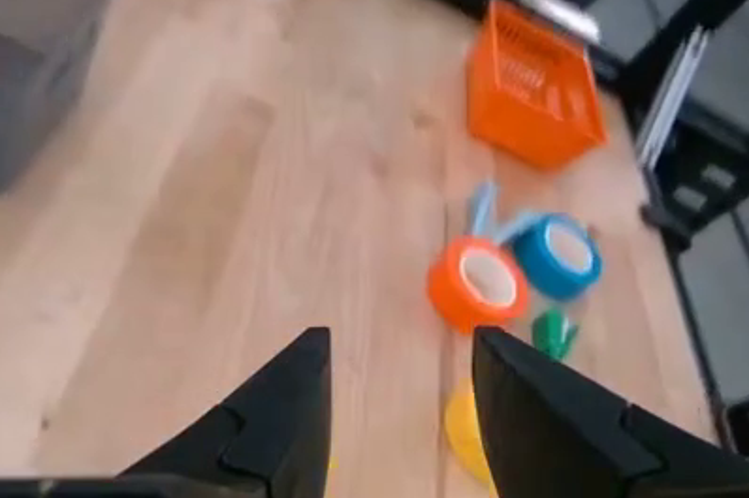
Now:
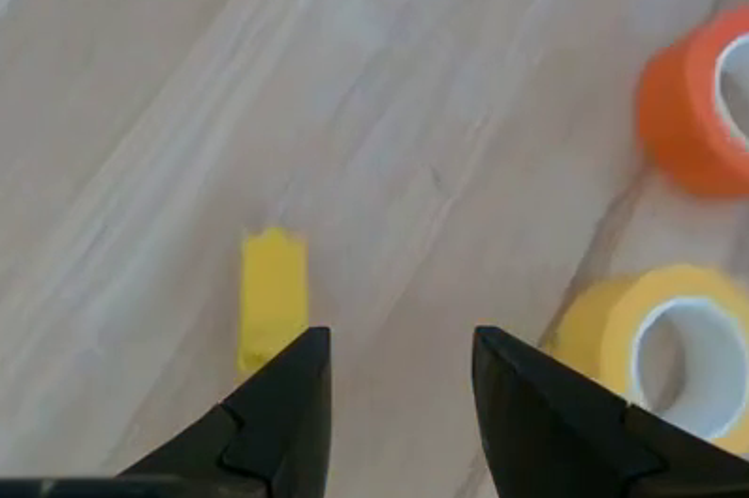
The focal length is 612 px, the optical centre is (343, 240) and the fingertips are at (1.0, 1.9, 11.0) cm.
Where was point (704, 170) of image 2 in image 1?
[476, 320]
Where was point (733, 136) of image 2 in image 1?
[481, 300]
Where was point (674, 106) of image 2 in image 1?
[450, 291]
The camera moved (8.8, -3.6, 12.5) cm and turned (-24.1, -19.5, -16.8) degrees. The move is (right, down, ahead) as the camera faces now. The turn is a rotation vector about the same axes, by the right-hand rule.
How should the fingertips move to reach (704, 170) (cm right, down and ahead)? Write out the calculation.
Match in image 1: (476, 320)
Lens distortion: small
Corrected for the turn = (476, 320) rotated by (24.1, 19.5, 16.8) degrees = (733, 128)
Disparity in y = 128 - 170 = -42 px
Pixels from centre = 128 - 240 = -112 px
Depth = (focal length * move down - pixels from centre * move ahead) / disparity = (612 * (-3.6) - (-112) * 12.5) / (-42) = (-2203.2 - (-1400)) / (-42) = -803.2 / (-42) = 19.1 cm
Right of the camera = (x - centre x) * depth / focal length = (704 - 343) * 19.1 / 612 = 11.3 cm
Down from the camera = (y - centre y) * depth / focal length = (170 - 240) * 19.1 / 612 = -2.2 cm
From the fingertips = (right, down, depth) - fingertips = (11.3, -2.2, 19.1) - (1.0, 1.9, 11.0) = (10.3, -4.1, 8.1) cm
Would the fingertips close on that exact spot? no
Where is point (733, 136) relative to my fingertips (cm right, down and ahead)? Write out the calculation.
Match in image 1: (481, 300)
Lens distortion: small, but there's too little parallax to triangulate reliably
Depth ≈ 19.1 cm
Right of the camera = (x - centre x) * depth / focal length = (733 - 343) * 19.1 / 612 = 12.2 cm
Down from the camera = (y - centre y) * depth / focal length = (136 - 240) * 19.1 / 612 = -3.2 cm
From the fingertips = (right, down, depth) - fingertips = (12.2, -3.2, 19.1) - (1.0, 1.9, 11.0) = (11.2, -5.1, 8.1) cm
Would the fingertips close on that exact spot? no
